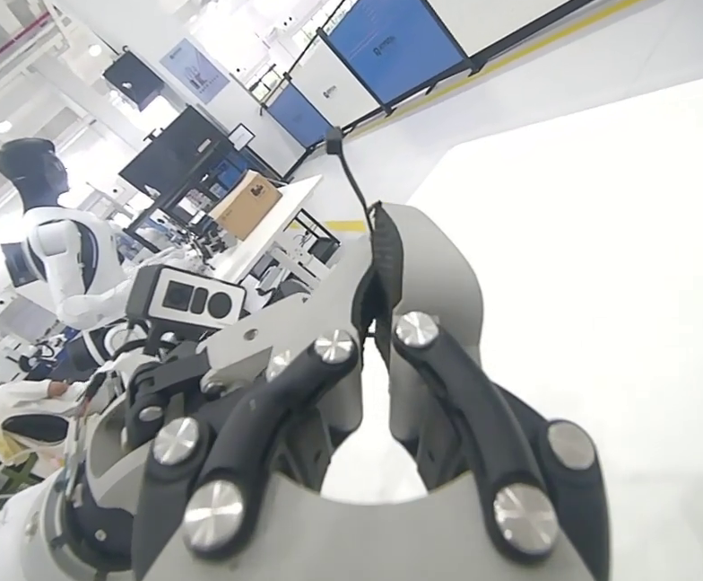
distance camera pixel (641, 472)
0.218 m.
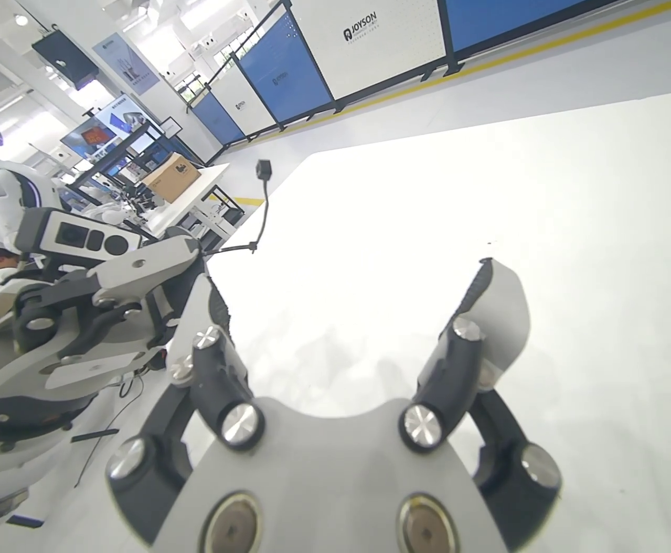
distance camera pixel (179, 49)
3.778 m.
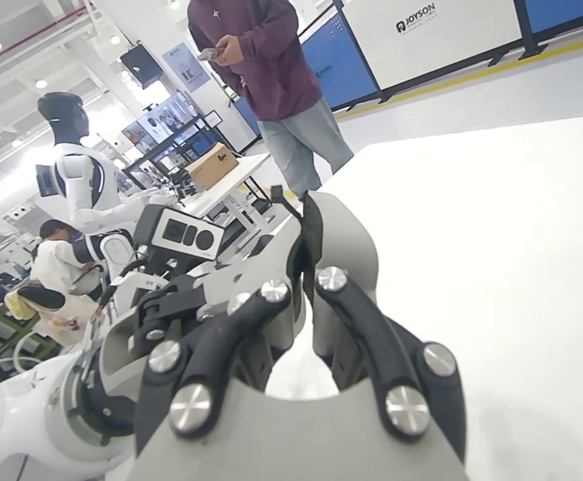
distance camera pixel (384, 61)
2.507 m.
